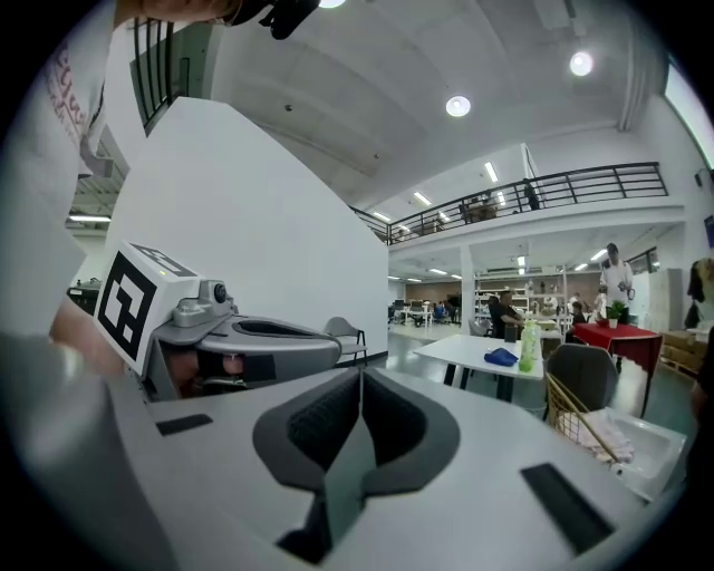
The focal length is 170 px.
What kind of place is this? It is a large, open indoor workspace with a high ceiling and a railed upper level.
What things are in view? Grippers, a marker cube, tables, chairs, a basket, people, railings and ceiling lights.
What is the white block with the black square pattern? It is a cube with printed fiducial markers on its faces.
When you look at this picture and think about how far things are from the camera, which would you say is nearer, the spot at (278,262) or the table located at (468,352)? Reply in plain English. The table located at (468,352).
